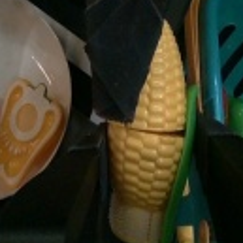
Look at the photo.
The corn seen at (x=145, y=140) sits 11.1 centimeters from the camera.
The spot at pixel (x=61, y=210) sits 8.0 centimeters from the camera.
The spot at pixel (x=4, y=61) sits 23.2 centimeters from the camera.
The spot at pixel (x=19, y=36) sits 23.4 centimeters from the camera.
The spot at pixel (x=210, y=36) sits 18.6 centimeters from the camera.
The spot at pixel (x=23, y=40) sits 23.5 centimeters from the camera.
